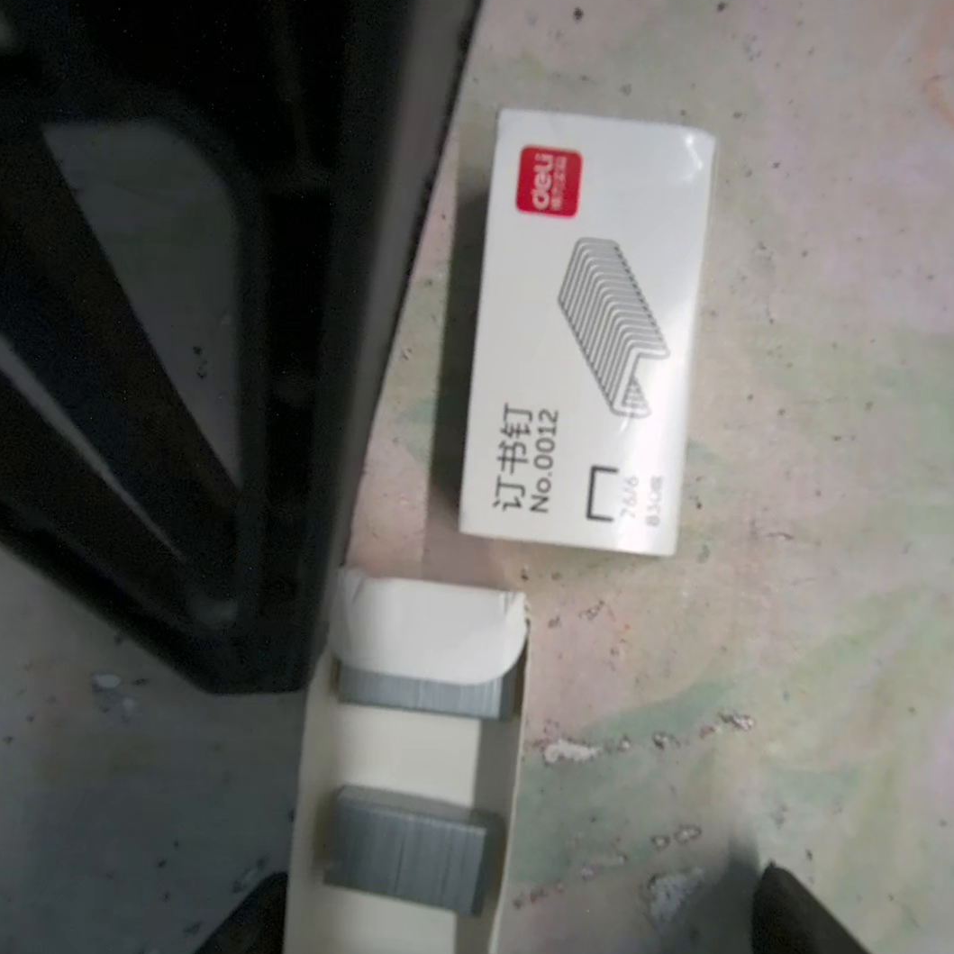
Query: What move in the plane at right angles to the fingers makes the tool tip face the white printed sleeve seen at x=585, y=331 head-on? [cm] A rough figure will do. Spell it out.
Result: one centimetre to the right and eight centimetres up
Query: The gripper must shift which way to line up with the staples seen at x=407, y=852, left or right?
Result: left
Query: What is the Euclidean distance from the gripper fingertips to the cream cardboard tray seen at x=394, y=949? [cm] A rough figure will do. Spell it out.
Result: two centimetres
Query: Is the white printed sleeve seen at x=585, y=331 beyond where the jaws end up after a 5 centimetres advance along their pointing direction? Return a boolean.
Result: false
